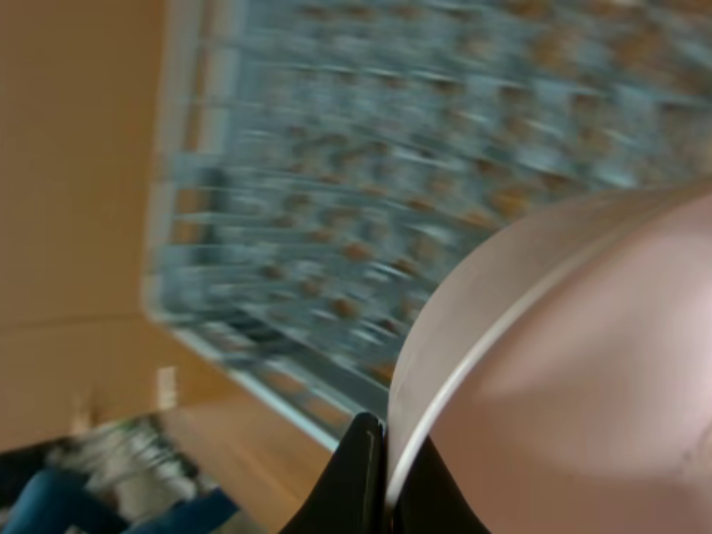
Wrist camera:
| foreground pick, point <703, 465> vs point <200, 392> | point <703, 465> |
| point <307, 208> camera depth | 45.3cm |
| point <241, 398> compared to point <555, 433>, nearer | point <555, 433> |
